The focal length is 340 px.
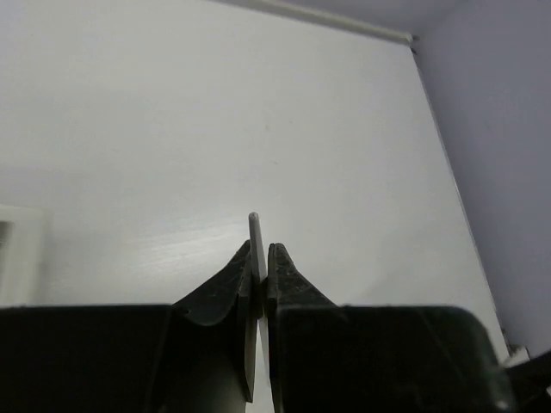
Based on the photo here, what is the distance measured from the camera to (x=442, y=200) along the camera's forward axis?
26.44 inches

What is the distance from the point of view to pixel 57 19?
34.7 centimetres

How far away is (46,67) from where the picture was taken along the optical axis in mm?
331

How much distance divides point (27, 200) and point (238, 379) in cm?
31.1

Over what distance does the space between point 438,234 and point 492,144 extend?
0.24 meters

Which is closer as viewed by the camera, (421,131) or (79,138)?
(79,138)

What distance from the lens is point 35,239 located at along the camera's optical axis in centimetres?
18.9

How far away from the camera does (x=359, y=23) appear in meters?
0.66

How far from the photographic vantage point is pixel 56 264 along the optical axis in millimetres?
298

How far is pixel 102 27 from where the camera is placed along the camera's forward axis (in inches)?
14.63

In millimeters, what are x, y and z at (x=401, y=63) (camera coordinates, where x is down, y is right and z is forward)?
(-313, 261, 706)

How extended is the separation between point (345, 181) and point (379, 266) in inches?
5.60

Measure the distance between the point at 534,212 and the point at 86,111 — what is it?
0.78 m

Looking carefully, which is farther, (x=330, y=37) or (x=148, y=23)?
(x=330, y=37)

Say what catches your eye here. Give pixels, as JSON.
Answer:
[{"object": "stick", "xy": [255, 228]}]

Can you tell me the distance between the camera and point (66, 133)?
327 millimetres

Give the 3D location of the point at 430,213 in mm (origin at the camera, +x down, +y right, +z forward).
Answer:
(5, 288, 636)

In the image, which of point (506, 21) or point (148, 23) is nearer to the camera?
point (148, 23)
